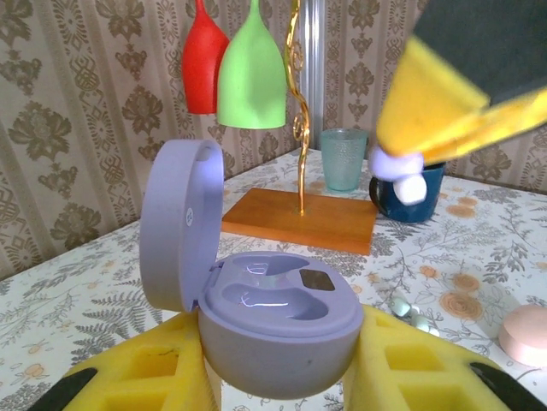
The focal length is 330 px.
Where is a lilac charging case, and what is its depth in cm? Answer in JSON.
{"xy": [257, 330], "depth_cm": 6.3}
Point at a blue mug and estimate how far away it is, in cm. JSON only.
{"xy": [385, 199], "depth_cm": 48.3}
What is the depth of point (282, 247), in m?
0.45
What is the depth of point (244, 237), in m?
0.47
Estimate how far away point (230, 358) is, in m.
0.07
